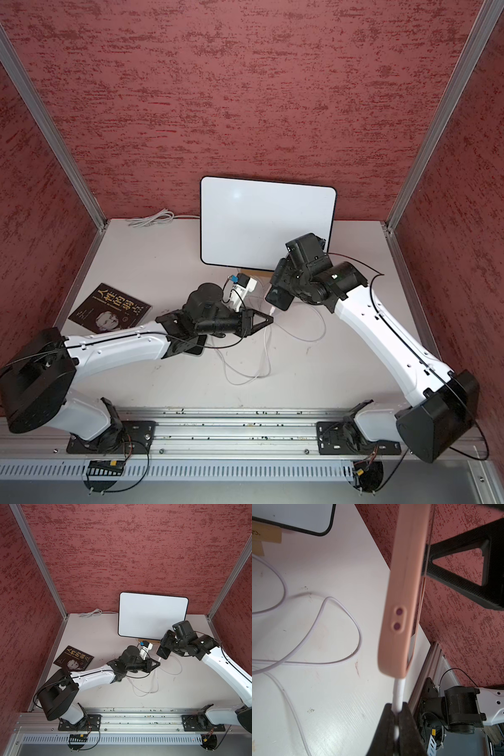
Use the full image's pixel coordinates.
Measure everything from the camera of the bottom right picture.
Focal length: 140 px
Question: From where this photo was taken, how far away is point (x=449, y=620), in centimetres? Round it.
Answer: 55 centimetres.

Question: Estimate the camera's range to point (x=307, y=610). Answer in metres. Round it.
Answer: 0.27 metres.

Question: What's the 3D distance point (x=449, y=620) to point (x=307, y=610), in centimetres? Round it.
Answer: 51 centimetres.

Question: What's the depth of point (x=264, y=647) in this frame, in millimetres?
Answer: 209 millimetres.

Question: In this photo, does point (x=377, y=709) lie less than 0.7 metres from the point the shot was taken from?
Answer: Yep.

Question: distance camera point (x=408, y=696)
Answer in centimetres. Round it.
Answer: 37 centimetres.

